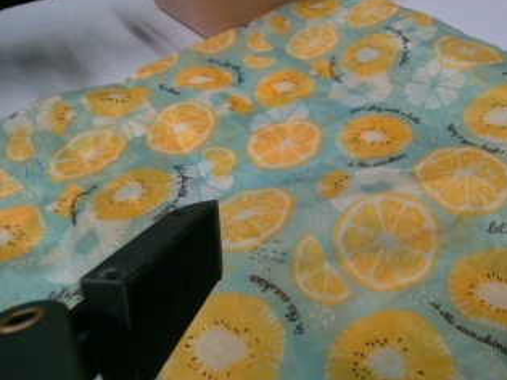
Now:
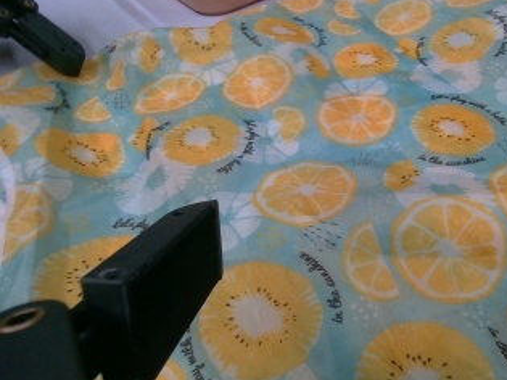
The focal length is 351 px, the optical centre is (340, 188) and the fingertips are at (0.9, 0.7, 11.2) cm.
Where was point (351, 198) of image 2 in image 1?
[289, 213]
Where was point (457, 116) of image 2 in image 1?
[377, 125]
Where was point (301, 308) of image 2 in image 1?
[262, 329]
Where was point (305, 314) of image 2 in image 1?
[267, 334]
